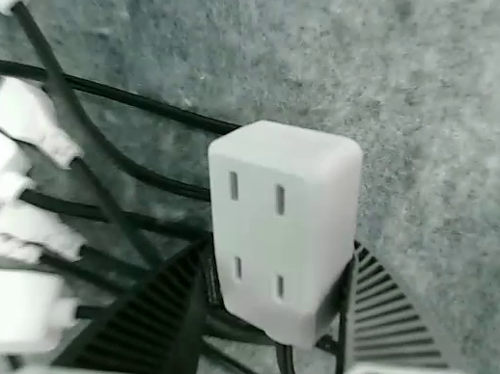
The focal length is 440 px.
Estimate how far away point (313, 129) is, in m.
0.157
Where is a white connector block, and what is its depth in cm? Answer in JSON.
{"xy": [285, 181], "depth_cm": 10.2}
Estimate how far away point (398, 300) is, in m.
0.099
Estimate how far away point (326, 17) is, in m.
0.144
